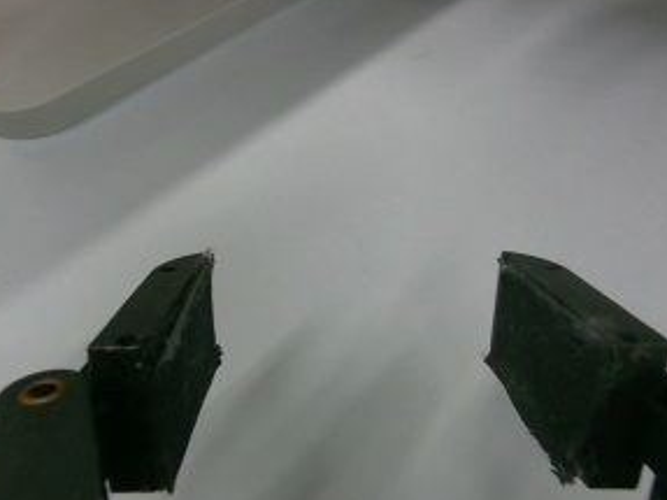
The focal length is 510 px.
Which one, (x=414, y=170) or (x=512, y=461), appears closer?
(x=512, y=461)

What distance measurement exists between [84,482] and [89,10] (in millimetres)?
203

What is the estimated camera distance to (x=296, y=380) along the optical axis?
0.414ft

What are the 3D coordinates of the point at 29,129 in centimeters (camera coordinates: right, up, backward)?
(-10.2, 4.0, -16.4)

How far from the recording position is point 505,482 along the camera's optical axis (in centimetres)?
11.4

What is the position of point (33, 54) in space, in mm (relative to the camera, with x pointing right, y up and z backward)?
(-109, 71, -178)

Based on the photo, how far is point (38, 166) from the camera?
0.529 feet

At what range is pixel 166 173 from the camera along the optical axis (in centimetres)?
16.1

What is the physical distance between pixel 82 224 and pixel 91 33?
0.279ft

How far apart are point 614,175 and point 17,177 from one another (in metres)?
0.193

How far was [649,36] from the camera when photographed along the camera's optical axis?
0.208 metres

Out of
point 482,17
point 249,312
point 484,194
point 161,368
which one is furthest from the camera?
point 482,17

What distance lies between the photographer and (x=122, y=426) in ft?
0.208

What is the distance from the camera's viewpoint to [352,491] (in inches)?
4.43

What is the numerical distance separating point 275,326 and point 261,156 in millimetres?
61

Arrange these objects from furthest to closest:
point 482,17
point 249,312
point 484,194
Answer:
point 482,17 → point 484,194 → point 249,312

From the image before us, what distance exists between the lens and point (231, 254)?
14.6 centimetres

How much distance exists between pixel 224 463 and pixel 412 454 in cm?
4.4

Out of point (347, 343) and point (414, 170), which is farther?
point (414, 170)

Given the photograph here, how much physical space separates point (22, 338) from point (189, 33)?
0.121 m

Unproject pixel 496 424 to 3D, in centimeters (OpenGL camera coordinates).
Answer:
(3.9, -4.2, -12.1)

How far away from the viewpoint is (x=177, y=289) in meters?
0.079

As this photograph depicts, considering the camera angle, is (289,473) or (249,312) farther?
(249,312)
